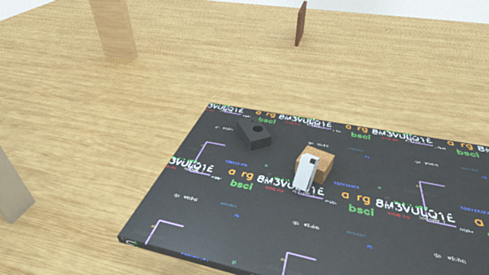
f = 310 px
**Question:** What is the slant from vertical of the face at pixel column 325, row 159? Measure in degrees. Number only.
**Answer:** 90

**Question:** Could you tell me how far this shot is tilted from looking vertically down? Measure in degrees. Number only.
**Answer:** 51

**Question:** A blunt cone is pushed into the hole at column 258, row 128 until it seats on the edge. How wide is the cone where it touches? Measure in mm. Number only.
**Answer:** 37

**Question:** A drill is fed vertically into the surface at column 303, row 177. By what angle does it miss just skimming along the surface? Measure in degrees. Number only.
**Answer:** 29

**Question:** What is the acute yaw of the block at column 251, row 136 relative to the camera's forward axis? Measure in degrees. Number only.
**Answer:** 22

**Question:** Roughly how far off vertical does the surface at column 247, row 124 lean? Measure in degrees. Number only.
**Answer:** 89

